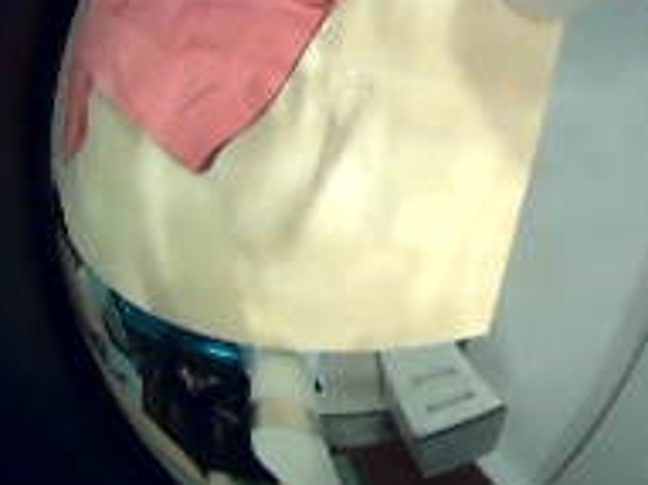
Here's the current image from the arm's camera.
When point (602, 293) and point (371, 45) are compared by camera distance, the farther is point (602, 293).
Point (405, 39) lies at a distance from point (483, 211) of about 0.259 m.
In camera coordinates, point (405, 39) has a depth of 0.234 m.
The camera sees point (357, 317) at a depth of 0.386 m.
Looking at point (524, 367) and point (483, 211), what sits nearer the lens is point (483, 211).
